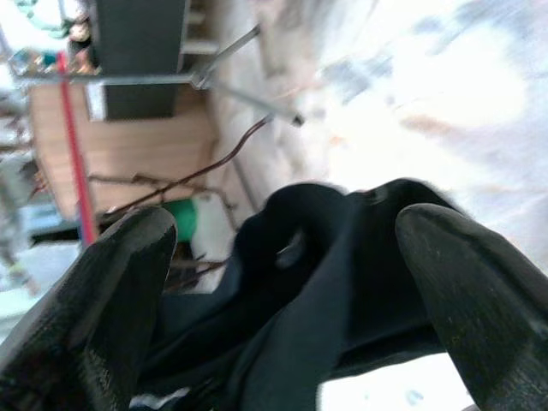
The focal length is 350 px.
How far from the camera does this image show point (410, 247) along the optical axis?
9.3 cm

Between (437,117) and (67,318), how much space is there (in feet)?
3.013

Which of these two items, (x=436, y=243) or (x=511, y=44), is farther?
(x=511, y=44)

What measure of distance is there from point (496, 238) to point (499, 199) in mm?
824

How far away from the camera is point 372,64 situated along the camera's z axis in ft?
3.173

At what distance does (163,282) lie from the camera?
9.0 centimetres

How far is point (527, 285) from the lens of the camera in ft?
0.201

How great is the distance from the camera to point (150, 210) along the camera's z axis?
0.310 ft

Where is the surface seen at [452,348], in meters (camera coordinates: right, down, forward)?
(0.039, 0.032, 0.076)

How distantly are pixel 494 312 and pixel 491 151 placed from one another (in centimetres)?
82.9

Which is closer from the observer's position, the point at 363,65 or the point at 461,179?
the point at 461,179

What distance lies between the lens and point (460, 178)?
0.822 metres

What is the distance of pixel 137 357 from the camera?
0.241ft

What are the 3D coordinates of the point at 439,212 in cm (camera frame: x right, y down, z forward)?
(4.1, 0.3, 8.7)

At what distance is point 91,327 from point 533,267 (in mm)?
80

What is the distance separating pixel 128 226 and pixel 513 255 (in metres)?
0.081

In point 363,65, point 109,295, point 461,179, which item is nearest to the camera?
point 109,295

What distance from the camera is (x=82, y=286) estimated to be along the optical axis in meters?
0.061

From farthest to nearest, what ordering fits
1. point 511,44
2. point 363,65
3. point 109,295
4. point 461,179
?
point 363,65 > point 461,179 > point 511,44 > point 109,295

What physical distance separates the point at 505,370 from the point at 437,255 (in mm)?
26

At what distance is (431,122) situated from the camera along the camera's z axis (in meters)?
0.851

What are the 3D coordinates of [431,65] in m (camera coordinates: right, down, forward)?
(0.372, -0.324, 0.830)
